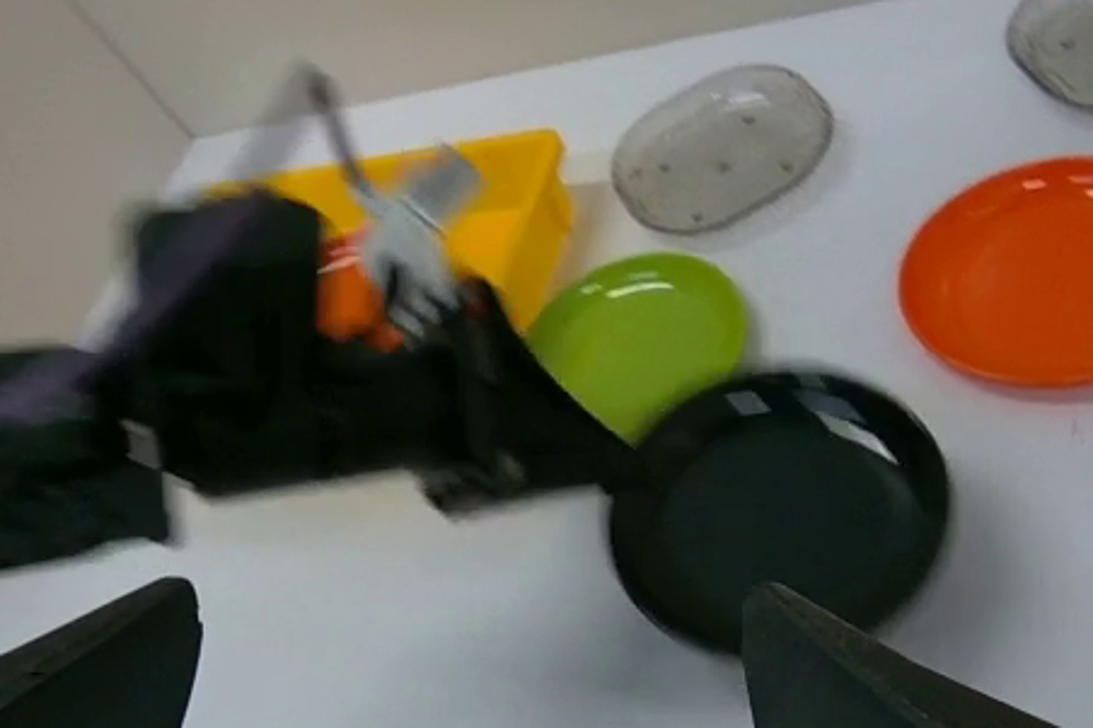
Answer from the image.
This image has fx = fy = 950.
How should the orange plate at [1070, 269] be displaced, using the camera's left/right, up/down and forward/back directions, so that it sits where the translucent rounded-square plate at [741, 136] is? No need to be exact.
133mm left / 128mm up / 162mm forward

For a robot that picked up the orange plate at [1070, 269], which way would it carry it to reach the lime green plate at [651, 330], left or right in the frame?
left

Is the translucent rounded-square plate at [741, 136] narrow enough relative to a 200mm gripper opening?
yes

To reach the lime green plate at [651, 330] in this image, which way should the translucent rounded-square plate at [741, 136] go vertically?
down

